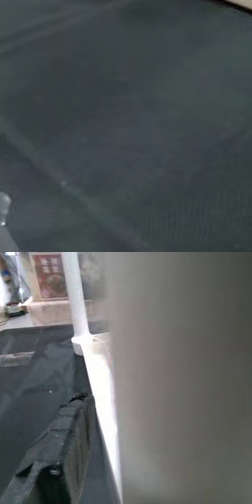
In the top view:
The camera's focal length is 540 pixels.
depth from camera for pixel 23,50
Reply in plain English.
The depth of pixel 23,50 is 25.6 cm.
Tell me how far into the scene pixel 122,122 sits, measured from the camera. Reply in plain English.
The camera is separated from pixel 122,122 by 22.3 cm.
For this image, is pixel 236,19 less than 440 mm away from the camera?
yes
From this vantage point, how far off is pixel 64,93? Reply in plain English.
In this image, the depth of pixel 64,93 is roughly 23.3 cm.
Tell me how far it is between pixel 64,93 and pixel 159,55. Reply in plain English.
The real-world distance between pixel 64,93 and pixel 159,55 is approximately 5.7 cm.
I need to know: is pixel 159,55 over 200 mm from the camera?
yes
